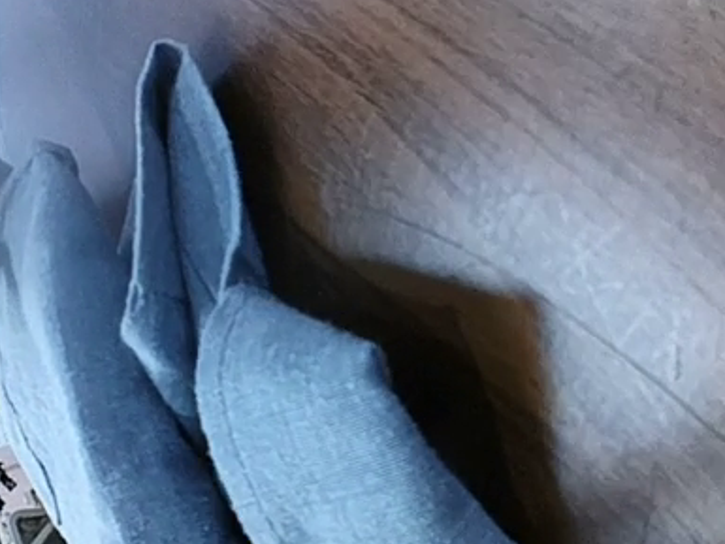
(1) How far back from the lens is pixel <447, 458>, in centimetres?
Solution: Roughly 9.8 centimetres from the viewpoint.
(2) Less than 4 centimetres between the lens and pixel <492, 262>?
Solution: no
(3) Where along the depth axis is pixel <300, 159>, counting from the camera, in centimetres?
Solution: Maybe 11.3 centimetres.
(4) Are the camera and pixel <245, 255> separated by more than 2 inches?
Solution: yes
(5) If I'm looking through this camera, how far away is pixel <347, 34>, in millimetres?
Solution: It's 94 millimetres away.
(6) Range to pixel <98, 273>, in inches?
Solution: Somewhere near 5.7 inches.
